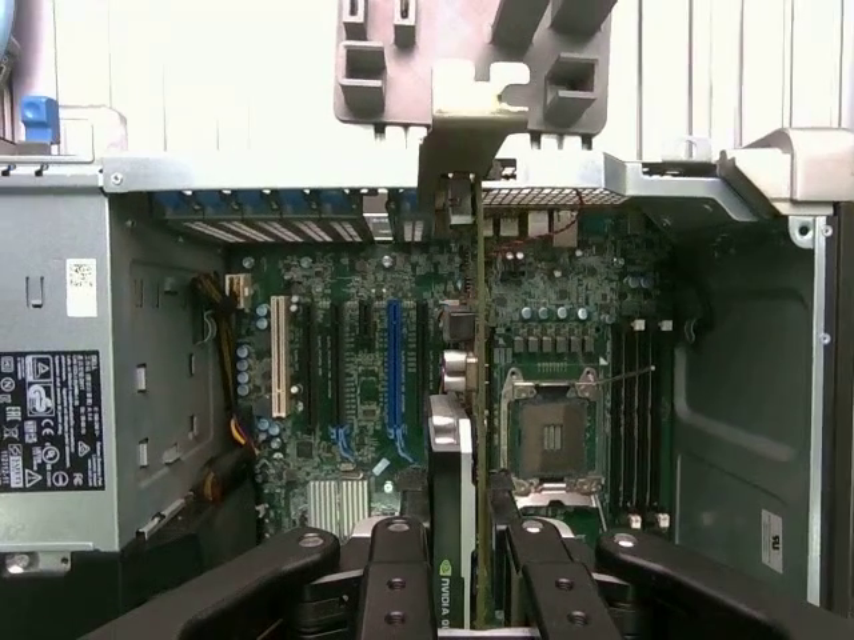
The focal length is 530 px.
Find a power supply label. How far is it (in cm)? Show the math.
Location: (50, 420)
Edge pixels: (52, 351), (52, 491)
Span in pixels = 491 − 351 = 140 px
True span ≈ 6.3 cm
Distance from the camera = focal length × true span ÷ span in pixels = 530 × 6.3 ÷ 140 = 23.9 cm
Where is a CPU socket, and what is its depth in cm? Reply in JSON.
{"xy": [547, 439], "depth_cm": 38.3}
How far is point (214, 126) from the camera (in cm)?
39.1
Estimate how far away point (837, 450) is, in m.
0.241
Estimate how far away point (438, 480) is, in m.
0.131
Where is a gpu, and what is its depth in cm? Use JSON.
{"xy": [454, 466], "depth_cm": 13.1}
